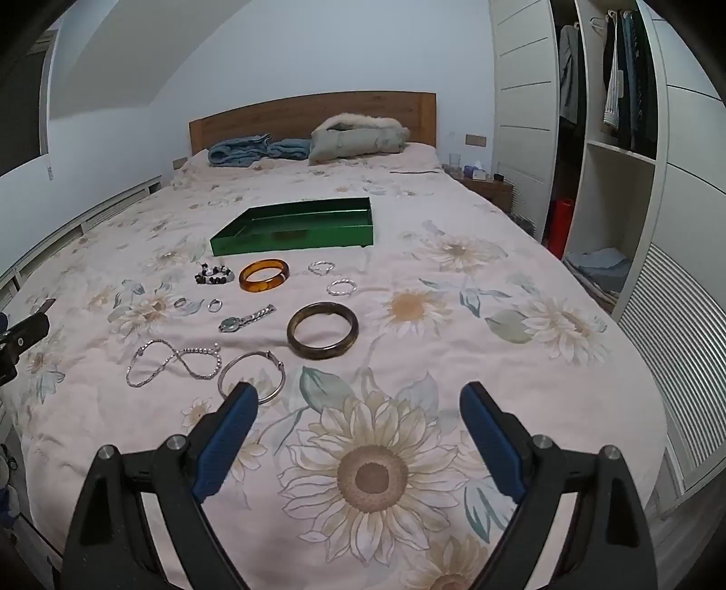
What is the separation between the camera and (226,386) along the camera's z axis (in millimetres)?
252

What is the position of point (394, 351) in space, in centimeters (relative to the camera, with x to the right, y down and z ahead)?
(3.4, 4.5, 27.0)

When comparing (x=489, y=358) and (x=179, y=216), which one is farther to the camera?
(x=179, y=216)

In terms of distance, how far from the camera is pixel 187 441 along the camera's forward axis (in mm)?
66

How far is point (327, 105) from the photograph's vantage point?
159.6 centimetres

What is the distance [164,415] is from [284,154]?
5.512ft

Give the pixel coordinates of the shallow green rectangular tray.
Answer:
(290, 236)

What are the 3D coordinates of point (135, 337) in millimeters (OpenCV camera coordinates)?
(-298, 44, 281)

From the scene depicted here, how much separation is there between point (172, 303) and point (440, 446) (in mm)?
391

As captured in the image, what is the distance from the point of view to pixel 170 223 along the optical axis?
0.646 meters

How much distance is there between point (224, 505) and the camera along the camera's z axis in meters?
0.143

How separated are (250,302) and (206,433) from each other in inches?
12.04

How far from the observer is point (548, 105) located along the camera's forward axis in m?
1.060

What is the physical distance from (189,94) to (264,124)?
0.836m

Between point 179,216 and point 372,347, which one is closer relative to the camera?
point 372,347

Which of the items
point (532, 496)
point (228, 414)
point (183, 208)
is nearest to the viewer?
point (532, 496)

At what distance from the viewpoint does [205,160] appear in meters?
1.455

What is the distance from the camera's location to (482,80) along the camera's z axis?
1410 millimetres
